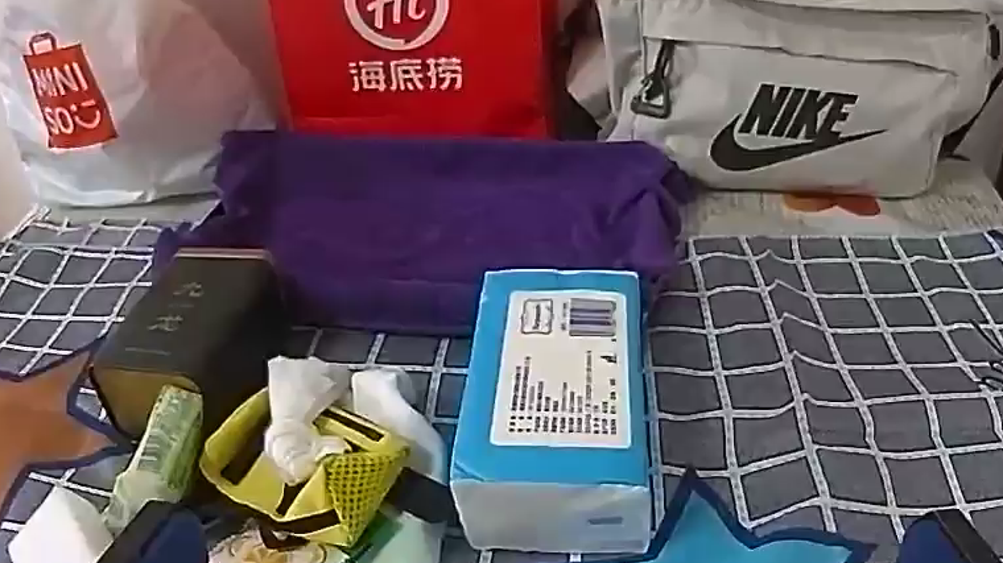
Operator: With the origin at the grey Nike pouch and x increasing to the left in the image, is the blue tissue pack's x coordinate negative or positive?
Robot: positive
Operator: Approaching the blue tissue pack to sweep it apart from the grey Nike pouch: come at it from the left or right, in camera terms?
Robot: right
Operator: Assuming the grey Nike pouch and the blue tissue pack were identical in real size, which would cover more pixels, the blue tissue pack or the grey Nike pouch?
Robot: the blue tissue pack
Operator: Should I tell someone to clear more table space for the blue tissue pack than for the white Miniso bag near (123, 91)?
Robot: no
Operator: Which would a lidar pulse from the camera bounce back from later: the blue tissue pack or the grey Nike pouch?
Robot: the grey Nike pouch
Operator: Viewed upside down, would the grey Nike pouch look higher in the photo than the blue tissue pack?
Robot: no
